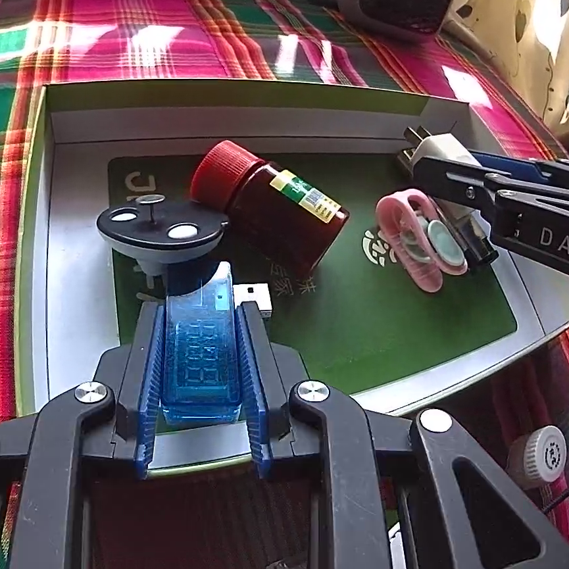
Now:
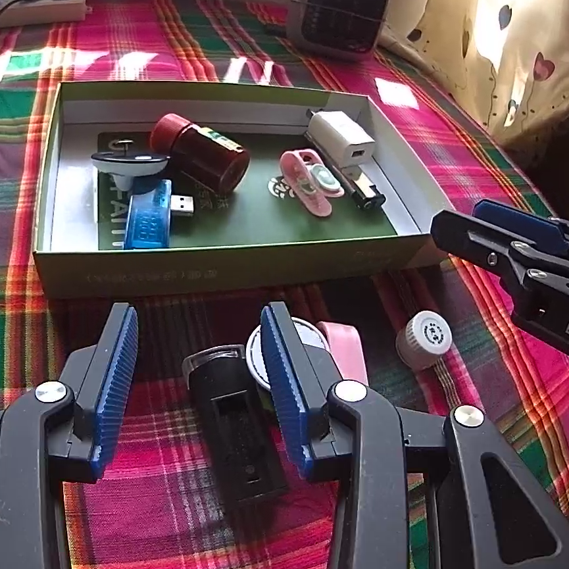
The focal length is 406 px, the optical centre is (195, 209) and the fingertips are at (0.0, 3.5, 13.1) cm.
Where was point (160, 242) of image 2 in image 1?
[225, 384]
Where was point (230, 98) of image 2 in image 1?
[293, 104]
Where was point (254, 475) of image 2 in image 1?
out of view
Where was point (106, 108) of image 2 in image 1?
[118, 121]
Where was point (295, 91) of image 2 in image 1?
[377, 94]
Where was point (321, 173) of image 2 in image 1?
[440, 236]
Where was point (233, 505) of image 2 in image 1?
out of view
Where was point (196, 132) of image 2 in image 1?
[269, 183]
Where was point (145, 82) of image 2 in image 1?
[173, 79]
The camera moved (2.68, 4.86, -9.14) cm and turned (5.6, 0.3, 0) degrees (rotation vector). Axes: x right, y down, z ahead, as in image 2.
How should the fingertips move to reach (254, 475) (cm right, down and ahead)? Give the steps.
Match in image 1: out of view, so can't triangulate
Estimated depth ≈ 12.3 cm
Right of the camera ≈ 2.1 cm
Down from the camera ≈ 9.6 cm
From the fingertips = (right, down, depth) − fingertips = (2.1, 9.6, 12.3) − (0.0, 3.5, 13.1) = (2.1, 6.1, -0.8) cm
Is that point where the fingertips would close? no
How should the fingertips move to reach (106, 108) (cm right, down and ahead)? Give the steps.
Match in image 1: (118, 121)
Lens distortion: small
Without the rotation = (118, 121) rotated by (-5.6, -0.3, 0) degrees = (117, 162)
Shift in y = 162 − 108 = 54 px
Pixels from centre = 162 − 209 = -47 px
Depth = (focal length × move down − pixels from centre × move ahead) ÷ shift = (406 × 4.86 − (-47) × (-9.14)) ÷ 54 = (1973.16 − 429.58) ÷ 54 = 1543.58 ÷ 54 = 28.6 cm
Right of the camera ≈ -6.5 cm
Down from the camera ≈ -7.4 cm
From the fingertips = (right, down, depth) − fingertips = (-6.5, -7.4, 28.6) − (0.0, 3.5, 13.1) = (-6.5, -10.9, 15.5) cm
Is that point where the fingertips would close? no
